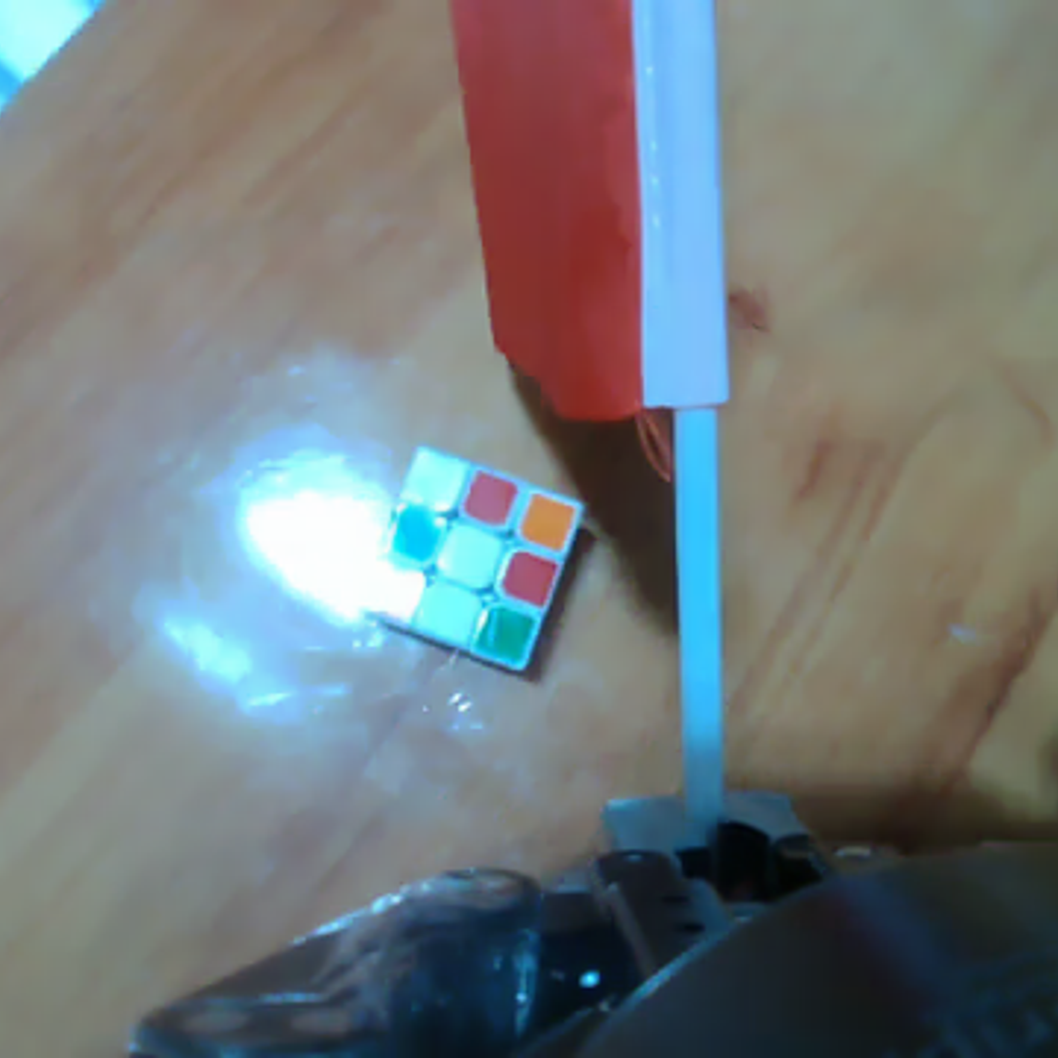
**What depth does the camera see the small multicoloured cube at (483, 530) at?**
Maybe 0.417 m.

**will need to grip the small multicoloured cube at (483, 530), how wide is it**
About 0.055 m, judging by the image.

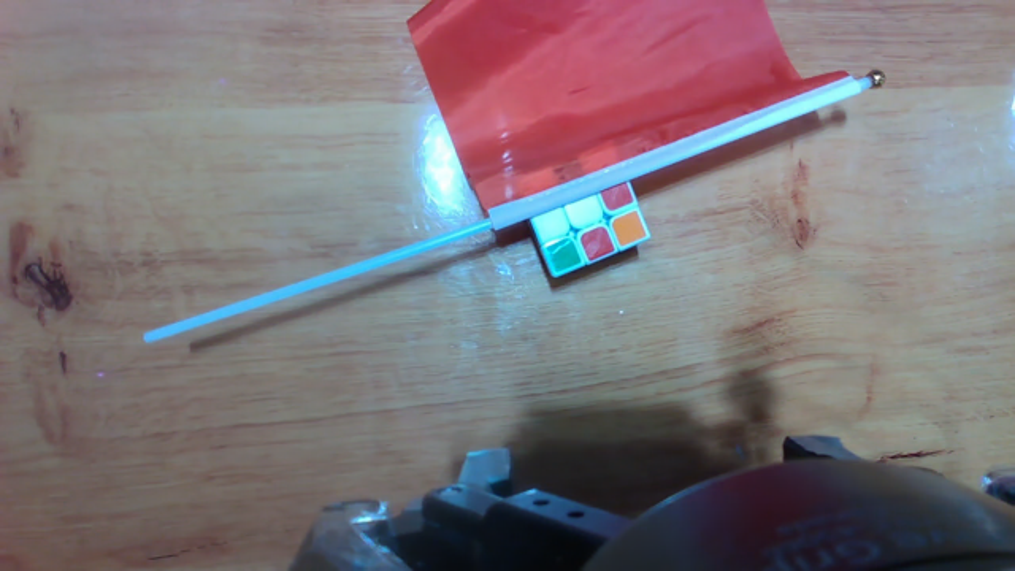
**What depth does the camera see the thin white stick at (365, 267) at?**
Maybe 0.367 m.

